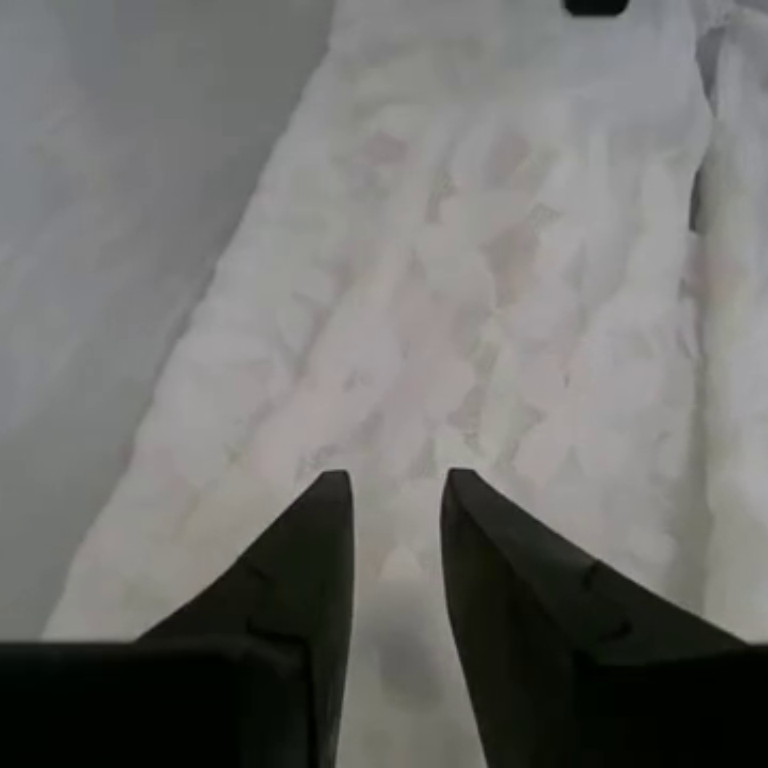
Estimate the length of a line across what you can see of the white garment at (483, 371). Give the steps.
Real span ~ 13.1 cm
Edges: (228, 251), (699, 474)
Span in pixels = sqrt((699 - 228)**2 + (474 - 251)**2) = 521 px
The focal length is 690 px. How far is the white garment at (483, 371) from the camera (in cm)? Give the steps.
Distance = focal length * real span / span in pixels = 690 * 13.1 / 521 = 17.3 cm
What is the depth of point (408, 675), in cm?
14.7
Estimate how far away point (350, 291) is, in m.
0.171
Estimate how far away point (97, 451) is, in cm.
15.7
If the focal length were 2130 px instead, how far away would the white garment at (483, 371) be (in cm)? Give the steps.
Distance = focal length * real span / span in pixels = 2130 * 13.1 / 521 = 53.6 cm
